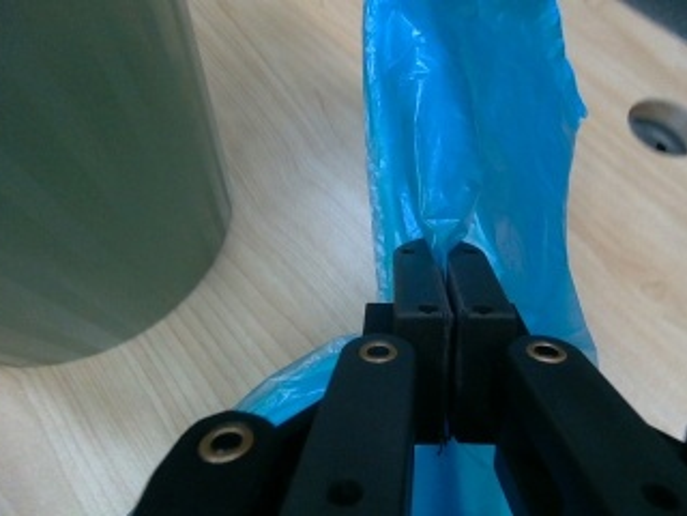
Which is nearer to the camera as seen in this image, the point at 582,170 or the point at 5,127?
the point at 5,127

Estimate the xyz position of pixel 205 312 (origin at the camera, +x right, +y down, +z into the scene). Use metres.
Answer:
(-0.068, 0.027, 0.239)

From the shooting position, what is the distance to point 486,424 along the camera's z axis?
0.081 m

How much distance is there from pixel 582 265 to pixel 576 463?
0.729 ft

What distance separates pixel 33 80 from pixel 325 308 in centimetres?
15.2

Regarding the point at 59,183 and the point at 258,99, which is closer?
the point at 59,183

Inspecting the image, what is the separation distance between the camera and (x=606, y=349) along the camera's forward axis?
222 millimetres

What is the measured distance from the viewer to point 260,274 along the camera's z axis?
0.812 feet

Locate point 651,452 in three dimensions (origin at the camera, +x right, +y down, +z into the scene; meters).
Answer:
(0.035, 0.022, 0.049)

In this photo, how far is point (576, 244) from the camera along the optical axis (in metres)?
0.250

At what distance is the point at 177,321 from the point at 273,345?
1.95 inches

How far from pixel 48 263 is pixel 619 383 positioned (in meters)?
0.243

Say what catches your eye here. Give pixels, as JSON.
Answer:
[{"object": "blue bag", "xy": [471, 140]}]

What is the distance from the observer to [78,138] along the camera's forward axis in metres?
0.137

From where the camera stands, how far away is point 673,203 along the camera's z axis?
260mm

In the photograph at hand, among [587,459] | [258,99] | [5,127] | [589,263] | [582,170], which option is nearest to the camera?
[587,459]

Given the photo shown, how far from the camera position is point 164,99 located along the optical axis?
162mm

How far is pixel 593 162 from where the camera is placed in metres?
0.275
